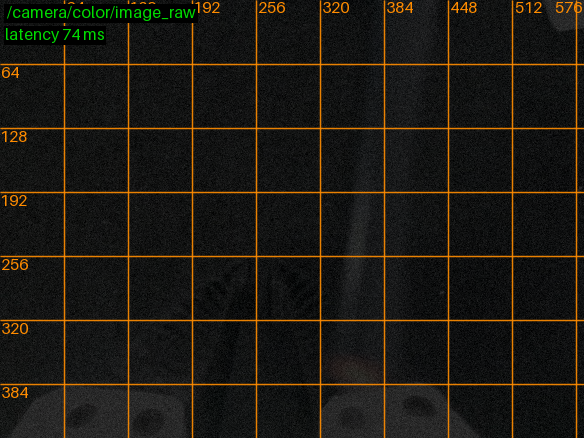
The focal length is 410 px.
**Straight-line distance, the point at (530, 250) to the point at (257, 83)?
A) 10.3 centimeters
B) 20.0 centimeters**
A

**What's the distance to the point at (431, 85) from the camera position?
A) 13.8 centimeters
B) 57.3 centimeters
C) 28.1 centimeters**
A

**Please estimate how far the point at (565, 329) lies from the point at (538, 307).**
1.1 centimeters

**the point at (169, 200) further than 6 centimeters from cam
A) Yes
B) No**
A

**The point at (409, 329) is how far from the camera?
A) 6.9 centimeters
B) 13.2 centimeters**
B

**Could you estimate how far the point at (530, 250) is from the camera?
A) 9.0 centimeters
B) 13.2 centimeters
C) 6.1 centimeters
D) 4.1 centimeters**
B

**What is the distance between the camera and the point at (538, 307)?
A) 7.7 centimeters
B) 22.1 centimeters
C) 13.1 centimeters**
C

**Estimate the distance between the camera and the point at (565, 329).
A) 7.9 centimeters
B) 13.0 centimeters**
B

